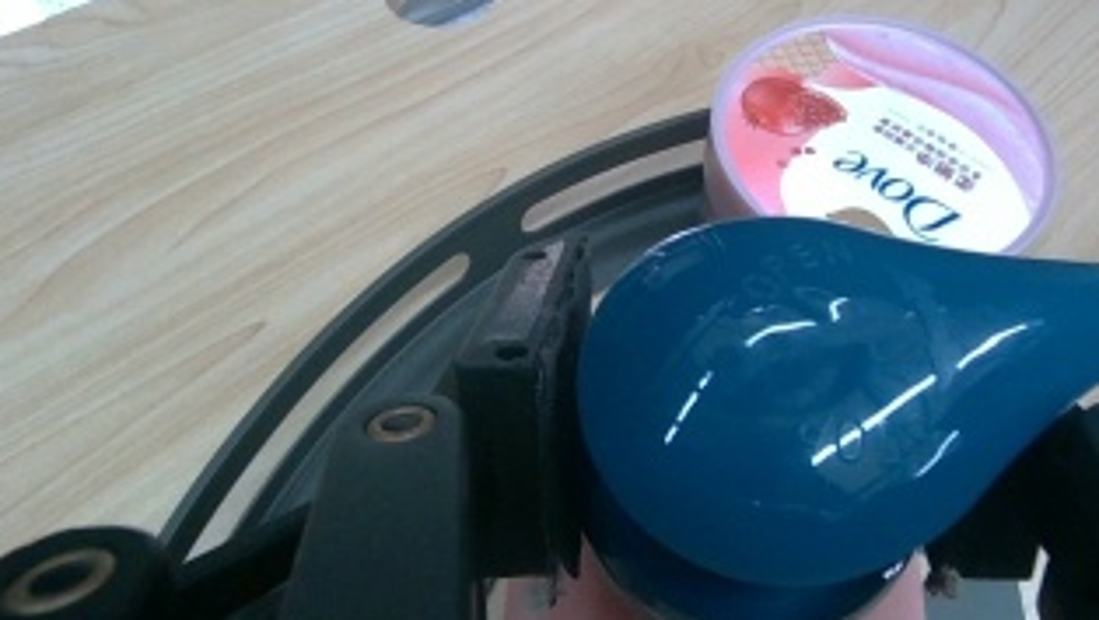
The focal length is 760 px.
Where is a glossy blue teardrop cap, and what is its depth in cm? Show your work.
Pixel: (827, 369)
Edges: (579, 369), (1028, 440)
Apparent size = √((1028 - 579)² + (440 - 369)²) = 455 px
Real size ≈ 4.6 cm
Depth = focal length · real size / apparent size = 760 · 4.6 / 455 = 7.7 cm
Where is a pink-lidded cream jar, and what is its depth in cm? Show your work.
Pixel: (880, 134)
Edges: (712, 106), (1048, 151)
Apparent size = √((1048 - 712)² + (151 - 106)²) = 339 px
Real size ≈ 9.4 cm
Depth = focal length · real size / apparent size = 760 · 9.4 / 339 = 21.1 cm
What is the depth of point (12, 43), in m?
0.31
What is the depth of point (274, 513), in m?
0.21
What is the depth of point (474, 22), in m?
0.33
